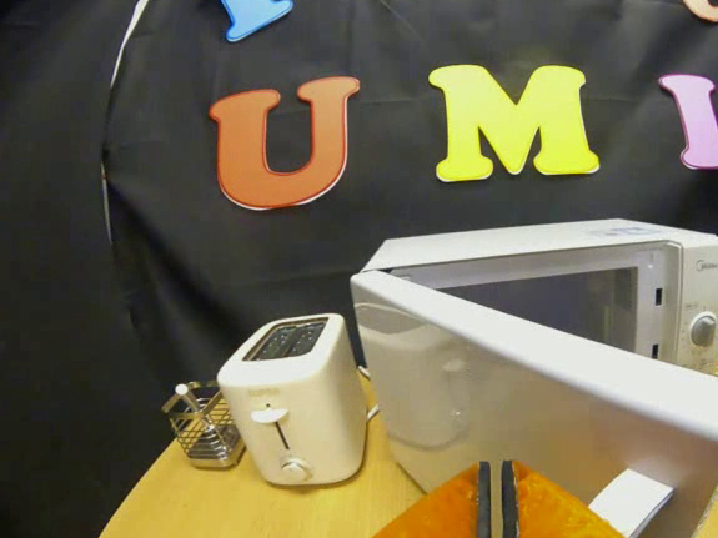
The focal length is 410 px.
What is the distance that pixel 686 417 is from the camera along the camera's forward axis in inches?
3.02

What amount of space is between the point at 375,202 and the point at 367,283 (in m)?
0.46

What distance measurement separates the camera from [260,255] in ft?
2.48

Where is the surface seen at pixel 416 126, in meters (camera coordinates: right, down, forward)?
(0.093, -0.313, 0.729)

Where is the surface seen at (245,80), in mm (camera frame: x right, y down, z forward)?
(-275, -432, 732)

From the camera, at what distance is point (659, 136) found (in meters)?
0.65

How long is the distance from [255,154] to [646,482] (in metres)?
0.79

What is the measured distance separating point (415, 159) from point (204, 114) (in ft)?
1.51

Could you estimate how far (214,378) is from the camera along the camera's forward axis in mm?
789

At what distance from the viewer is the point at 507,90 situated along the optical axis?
705mm

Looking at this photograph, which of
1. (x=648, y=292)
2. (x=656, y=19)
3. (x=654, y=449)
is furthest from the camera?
(x=656, y=19)

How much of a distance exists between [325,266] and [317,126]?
30.4 cm

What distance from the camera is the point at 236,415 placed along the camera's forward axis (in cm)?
36.8

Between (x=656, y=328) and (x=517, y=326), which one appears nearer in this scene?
(x=517, y=326)

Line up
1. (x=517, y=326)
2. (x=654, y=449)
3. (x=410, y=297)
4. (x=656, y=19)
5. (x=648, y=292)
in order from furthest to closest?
1. (x=656, y=19)
2. (x=648, y=292)
3. (x=410, y=297)
4. (x=517, y=326)
5. (x=654, y=449)

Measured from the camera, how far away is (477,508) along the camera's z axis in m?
0.10

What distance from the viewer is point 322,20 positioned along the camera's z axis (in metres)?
0.72

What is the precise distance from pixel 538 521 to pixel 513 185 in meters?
0.74

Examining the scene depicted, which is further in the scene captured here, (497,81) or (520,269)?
(497,81)

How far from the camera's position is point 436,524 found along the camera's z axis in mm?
91

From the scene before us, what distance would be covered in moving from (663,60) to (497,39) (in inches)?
16.48

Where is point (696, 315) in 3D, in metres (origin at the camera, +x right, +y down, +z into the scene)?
(0.352, 0.053, 0.309)

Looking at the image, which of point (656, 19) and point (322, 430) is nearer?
point (322, 430)
